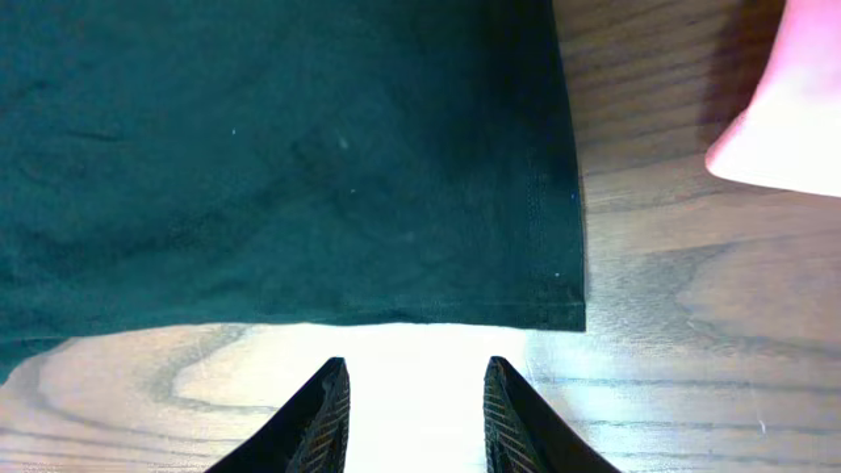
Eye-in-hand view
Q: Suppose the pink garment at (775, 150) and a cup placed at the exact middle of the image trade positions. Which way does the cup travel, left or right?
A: Right
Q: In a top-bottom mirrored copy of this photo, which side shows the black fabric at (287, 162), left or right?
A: Left
